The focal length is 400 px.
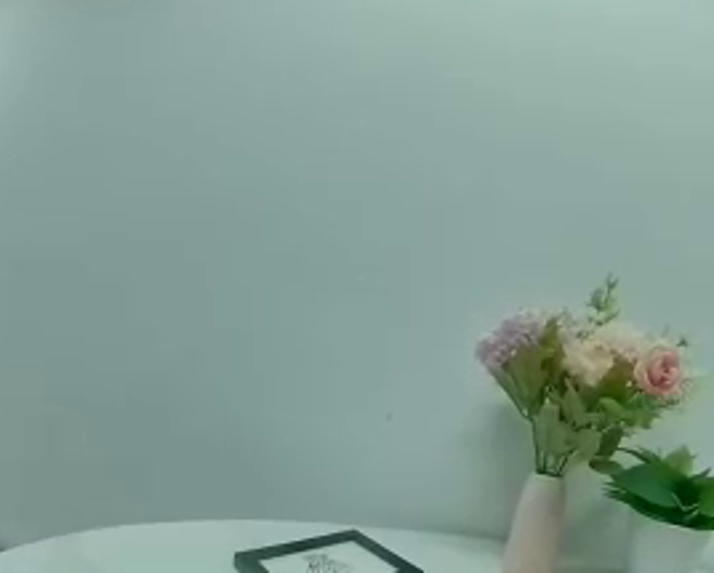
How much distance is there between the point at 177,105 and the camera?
0.770 meters

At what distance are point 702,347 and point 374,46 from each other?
27.52 inches

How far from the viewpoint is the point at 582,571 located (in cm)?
36.3

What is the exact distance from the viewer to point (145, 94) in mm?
806

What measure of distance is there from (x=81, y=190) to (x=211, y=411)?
55.6 centimetres

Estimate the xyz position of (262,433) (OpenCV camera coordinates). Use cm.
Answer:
(-14.8, 21.4, 58.0)

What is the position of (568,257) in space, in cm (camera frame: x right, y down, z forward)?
(28.9, -5.3, 52.6)

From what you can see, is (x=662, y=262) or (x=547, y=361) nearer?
(x=547, y=361)

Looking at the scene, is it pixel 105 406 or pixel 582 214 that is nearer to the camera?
pixel 582 214

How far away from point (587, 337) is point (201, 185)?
63.9 cm

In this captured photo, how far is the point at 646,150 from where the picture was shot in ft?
1.751

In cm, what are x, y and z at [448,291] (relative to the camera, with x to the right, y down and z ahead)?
(12.6, 0.5, 55.6)

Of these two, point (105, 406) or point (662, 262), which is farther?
point (105, 406)

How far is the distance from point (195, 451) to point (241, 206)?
1.308 feet

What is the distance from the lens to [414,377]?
0.541m

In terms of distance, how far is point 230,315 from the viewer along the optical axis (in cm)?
63.6

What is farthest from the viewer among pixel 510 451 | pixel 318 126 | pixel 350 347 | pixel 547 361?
pixel 318 126

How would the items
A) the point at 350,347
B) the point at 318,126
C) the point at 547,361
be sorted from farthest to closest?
the point at 318,126 > the point at 350,347 > the point at 547,361

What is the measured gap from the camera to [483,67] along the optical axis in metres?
0.626

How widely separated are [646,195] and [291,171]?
1.749 ft

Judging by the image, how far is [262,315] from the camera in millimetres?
621

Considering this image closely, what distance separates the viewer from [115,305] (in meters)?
0.707

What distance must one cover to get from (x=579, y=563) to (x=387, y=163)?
634 mm
